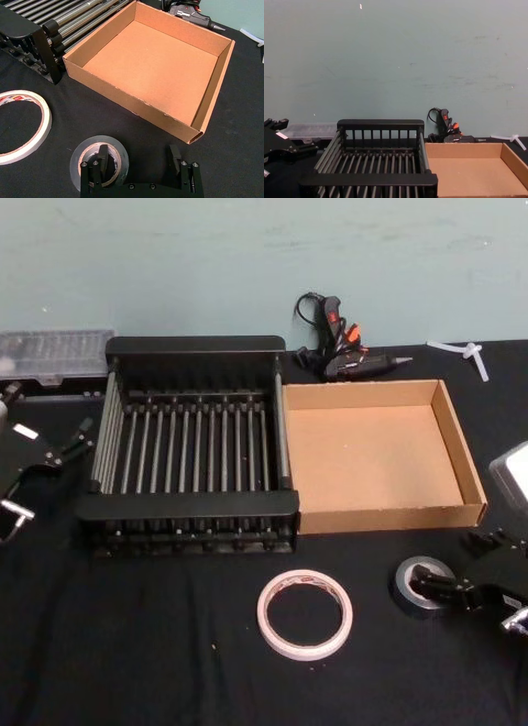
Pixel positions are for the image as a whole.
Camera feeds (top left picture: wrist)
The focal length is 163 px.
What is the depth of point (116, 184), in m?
0.168
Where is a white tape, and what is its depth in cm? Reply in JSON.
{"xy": [25, 123], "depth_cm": 20.0}
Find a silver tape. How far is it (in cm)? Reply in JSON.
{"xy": [121, 149], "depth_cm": 18.2}
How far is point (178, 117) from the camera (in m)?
0.228
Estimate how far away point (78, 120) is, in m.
0.210
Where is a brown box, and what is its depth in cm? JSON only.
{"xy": [151, 66], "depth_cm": 27.5}
